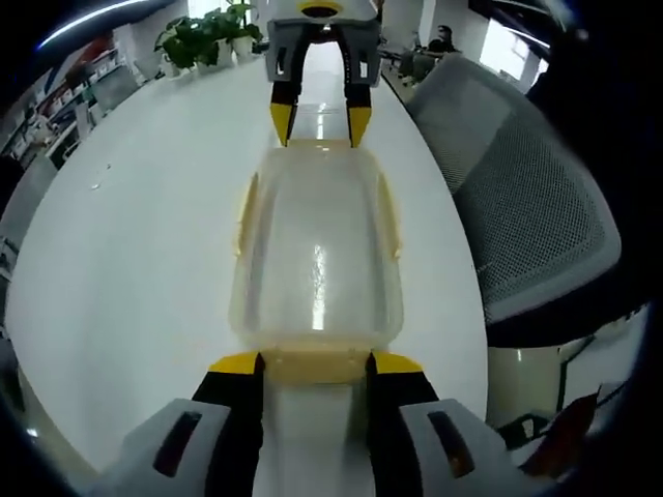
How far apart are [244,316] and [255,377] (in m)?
0.069

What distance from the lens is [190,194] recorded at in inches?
8.58

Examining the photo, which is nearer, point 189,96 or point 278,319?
point 278,319

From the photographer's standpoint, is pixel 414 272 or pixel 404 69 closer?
pixel 414 272

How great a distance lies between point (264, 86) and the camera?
0.386m

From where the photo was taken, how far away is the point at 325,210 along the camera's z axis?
185 mm

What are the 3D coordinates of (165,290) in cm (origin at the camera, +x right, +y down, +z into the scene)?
(-15.1, 3.7, 16.2)

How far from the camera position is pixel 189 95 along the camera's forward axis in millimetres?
410

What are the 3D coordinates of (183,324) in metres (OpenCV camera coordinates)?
(-0.122, 0.063, 0.150)

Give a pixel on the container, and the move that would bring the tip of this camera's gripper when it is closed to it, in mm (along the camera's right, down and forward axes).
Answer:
(316,255), offset (-5, -47, 42)

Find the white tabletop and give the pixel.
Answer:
(135, 238)

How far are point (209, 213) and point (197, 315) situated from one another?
0.347ft

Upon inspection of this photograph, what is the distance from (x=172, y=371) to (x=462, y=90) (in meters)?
0.529

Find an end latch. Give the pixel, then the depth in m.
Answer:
[314,362], 0.117 m

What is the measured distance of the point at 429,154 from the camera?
0.873ft

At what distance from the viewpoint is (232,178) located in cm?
22.8

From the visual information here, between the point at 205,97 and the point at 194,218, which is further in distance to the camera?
the point at 205,97

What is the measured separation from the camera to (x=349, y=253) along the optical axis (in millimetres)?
168

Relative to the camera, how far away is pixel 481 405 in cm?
12.0

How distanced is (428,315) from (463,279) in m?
0.055
